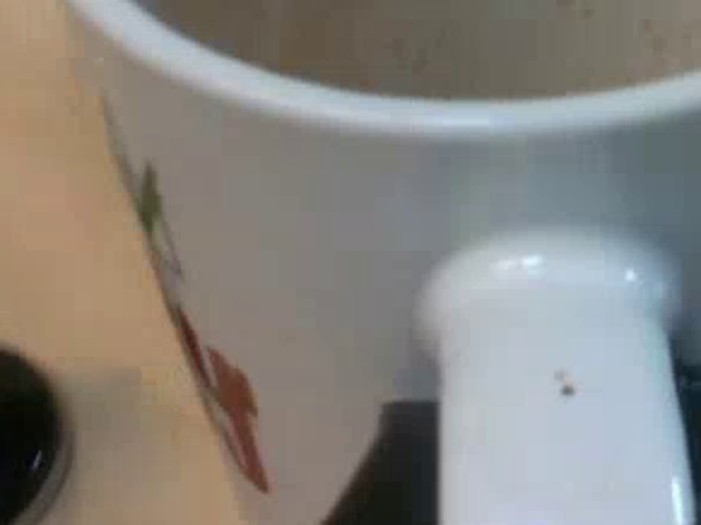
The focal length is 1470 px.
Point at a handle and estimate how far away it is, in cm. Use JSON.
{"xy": [567, 490], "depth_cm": 8.8}
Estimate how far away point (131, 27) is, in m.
0.107
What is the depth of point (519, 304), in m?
0.102
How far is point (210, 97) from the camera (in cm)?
10.3
